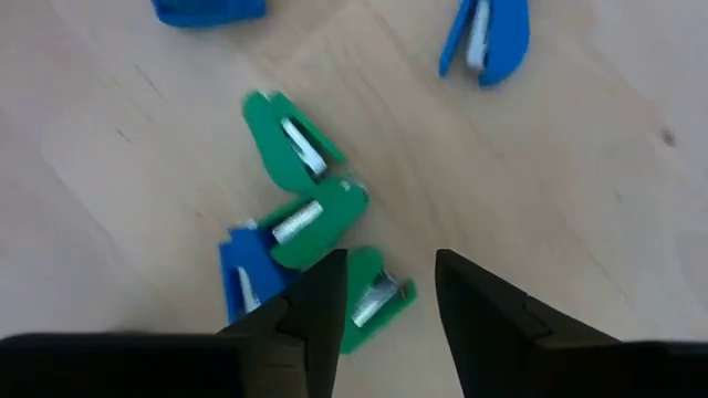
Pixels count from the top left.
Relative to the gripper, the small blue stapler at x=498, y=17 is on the right.
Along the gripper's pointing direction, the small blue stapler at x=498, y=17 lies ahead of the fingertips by 3cm.
